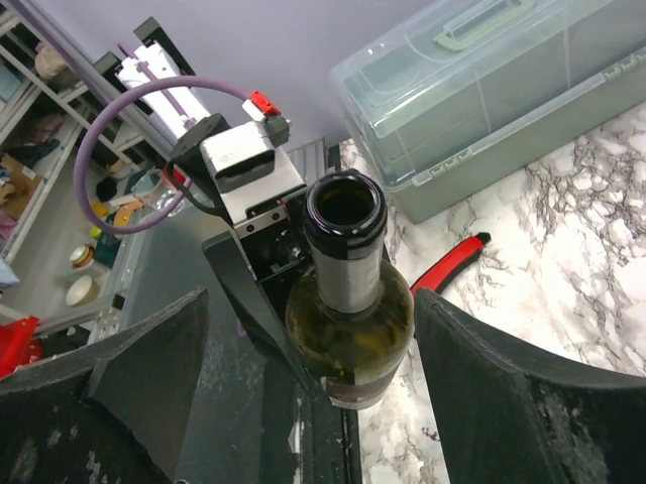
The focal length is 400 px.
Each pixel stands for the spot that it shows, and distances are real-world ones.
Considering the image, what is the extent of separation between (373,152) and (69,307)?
2570mm

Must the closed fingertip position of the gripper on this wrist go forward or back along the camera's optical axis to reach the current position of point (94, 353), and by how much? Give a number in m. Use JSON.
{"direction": "back", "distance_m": 0.062}

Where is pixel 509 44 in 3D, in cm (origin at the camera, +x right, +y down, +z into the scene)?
(21.3, -23.3, 45.5)

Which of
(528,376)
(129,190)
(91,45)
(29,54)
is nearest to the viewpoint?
(528,376)

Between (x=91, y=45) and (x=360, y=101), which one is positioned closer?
(x=360, y=101)

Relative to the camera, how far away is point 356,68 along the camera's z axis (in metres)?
0.562

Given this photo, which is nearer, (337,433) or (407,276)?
(337,433)

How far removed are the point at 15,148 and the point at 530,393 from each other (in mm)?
2961

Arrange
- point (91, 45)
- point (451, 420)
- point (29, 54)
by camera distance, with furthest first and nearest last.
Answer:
1. point (29, 54)
2. point (91, 45)
3. point (451, 420)

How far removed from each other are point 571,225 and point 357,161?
402 mm

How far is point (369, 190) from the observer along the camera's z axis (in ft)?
0.433

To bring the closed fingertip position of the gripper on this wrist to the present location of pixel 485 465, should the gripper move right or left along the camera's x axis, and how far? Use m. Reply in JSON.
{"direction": "right", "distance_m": 0.039}

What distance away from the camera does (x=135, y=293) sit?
0.881 meters

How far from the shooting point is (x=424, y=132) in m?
0.500

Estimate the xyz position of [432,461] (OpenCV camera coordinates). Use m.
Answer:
(0.121, 0.246, 0.445)

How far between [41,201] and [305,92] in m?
2.038

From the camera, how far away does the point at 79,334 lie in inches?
36.35

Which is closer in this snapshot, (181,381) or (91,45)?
(181,381)

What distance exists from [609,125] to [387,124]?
353 mm

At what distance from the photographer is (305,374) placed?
25.3cm

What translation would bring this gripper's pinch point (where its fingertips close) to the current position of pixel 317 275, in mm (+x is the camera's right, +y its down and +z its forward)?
(2, -7, 16)

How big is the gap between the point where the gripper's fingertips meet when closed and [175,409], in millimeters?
59

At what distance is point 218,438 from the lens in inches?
22.93

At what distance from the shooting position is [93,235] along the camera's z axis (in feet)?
8.440

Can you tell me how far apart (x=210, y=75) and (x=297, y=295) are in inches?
26.19

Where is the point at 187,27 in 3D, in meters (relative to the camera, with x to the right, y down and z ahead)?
(-0.238, -0.373, 0.672)

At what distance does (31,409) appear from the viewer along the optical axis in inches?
2.37
